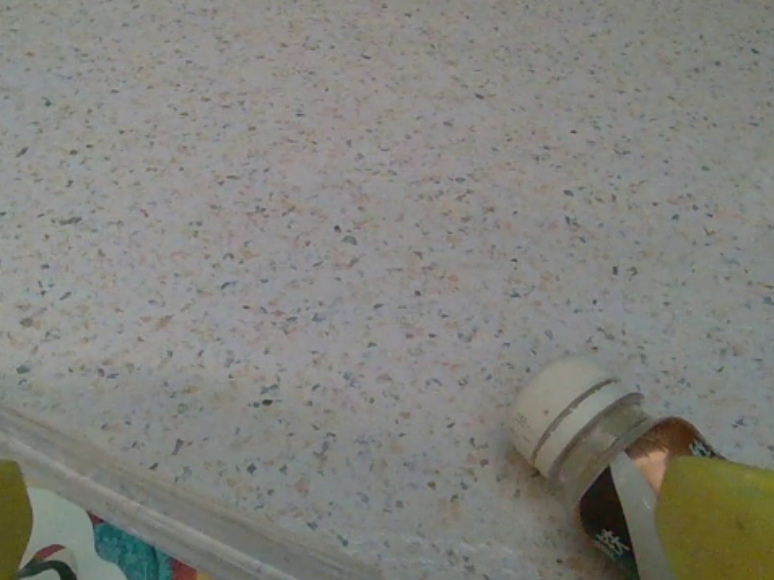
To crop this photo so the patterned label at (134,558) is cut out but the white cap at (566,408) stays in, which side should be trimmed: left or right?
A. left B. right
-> A. left
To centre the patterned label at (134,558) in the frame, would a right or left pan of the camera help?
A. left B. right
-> A. left
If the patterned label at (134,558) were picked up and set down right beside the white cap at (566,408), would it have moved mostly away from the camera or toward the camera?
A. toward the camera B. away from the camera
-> B. away from the camera
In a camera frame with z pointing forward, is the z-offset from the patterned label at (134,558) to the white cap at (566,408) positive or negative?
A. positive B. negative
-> A. positive
